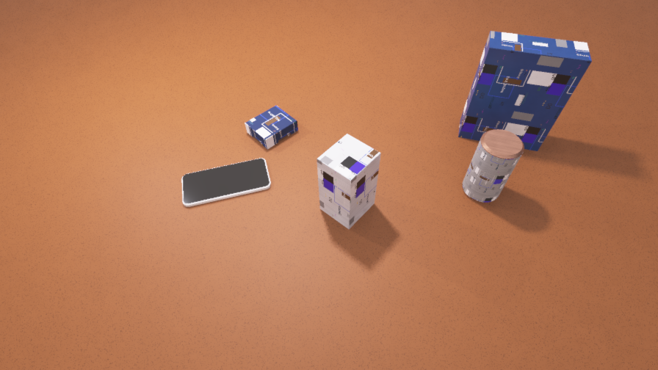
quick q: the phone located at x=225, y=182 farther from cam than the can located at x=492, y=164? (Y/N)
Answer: Y
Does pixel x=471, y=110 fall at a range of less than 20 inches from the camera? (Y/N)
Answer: N
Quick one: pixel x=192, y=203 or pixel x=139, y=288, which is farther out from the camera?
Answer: pixel x=192, y=203
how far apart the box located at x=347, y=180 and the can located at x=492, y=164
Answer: 9.4 inches
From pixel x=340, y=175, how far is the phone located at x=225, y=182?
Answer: 10.2 inches
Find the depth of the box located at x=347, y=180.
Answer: 20.8 inches
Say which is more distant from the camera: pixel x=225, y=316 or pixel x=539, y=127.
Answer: pixel x=539, y=127
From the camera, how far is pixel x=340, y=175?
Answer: 21.1 inches
